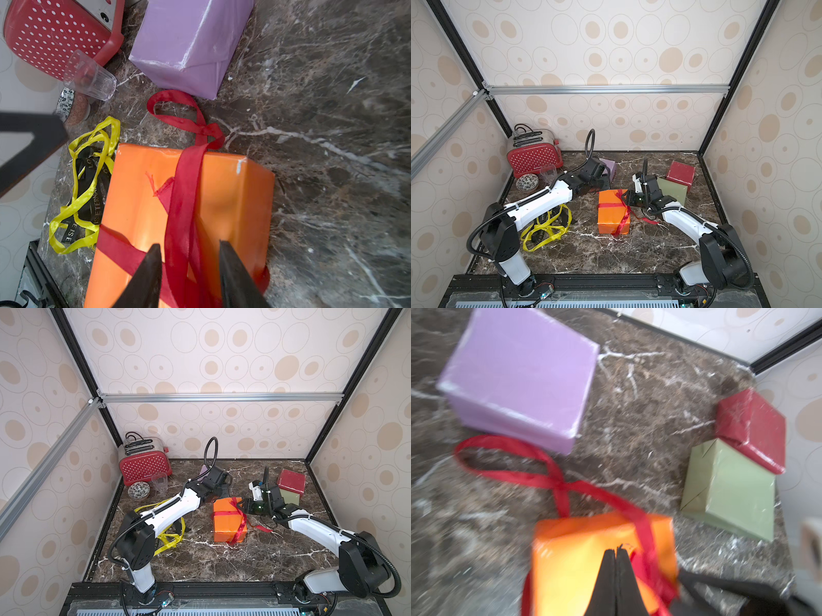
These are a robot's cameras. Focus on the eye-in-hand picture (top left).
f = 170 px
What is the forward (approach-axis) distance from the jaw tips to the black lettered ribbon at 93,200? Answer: Around 0.223 metres to go.
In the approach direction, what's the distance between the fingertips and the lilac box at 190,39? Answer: 0.168 metres or so.
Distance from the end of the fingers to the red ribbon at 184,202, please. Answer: My estimate: 0.028 metres.
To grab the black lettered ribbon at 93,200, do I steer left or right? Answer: I'd say left.
